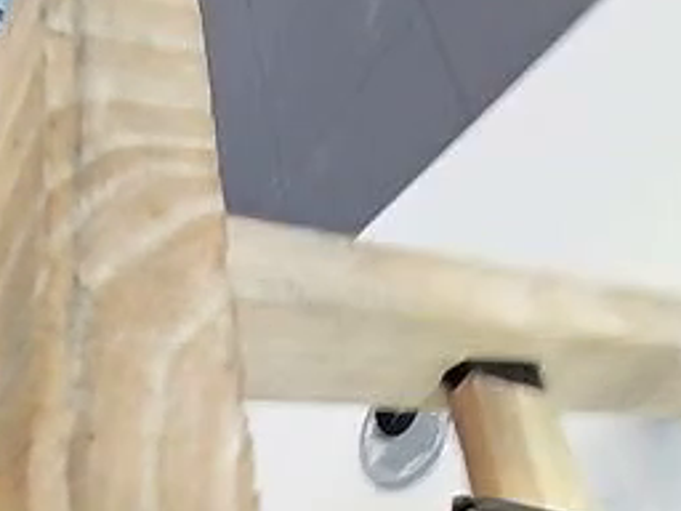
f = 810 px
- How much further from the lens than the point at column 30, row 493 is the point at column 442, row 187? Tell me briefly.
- Approximately 349 mm.
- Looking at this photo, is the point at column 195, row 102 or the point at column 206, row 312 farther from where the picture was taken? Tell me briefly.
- The point at column 195, row 102 lies farther out.
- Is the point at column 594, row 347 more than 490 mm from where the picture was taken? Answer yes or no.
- No
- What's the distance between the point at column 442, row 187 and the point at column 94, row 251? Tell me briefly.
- The distance is about 338 mm.
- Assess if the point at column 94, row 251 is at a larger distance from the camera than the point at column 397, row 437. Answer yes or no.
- No
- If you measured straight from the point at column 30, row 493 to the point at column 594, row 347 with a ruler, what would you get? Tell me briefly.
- Around 193 mm.
